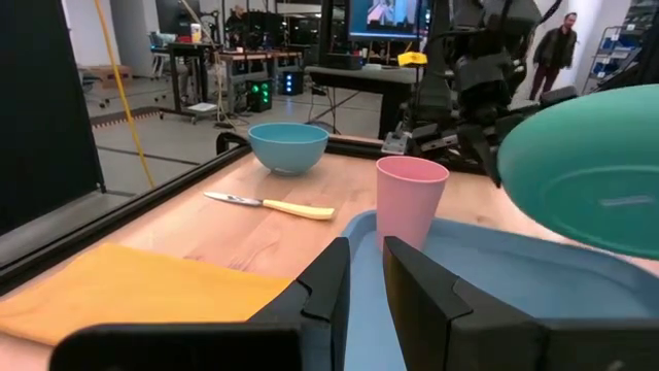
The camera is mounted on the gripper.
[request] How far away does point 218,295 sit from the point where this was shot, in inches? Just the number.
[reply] 12.9
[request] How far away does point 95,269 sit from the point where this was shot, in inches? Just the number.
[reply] 13.3
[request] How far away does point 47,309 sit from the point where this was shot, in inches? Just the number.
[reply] 11.3
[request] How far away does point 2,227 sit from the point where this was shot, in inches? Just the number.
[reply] 71.8
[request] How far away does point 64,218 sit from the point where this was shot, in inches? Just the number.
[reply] 81.9
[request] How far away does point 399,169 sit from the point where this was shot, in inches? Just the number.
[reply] 16.8
